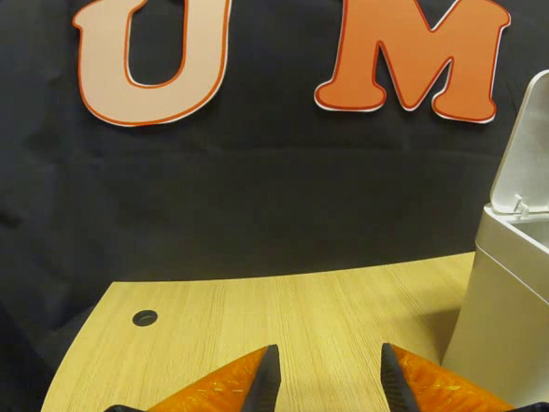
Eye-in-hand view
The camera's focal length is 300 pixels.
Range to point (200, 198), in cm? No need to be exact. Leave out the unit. 49
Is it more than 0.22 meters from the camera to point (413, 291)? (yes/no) Yes.
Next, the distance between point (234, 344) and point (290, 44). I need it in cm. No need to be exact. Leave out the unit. 53
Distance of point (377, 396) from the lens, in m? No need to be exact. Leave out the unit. 0.31
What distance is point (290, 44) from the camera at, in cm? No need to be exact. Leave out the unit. 37
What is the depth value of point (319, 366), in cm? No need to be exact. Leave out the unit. 39
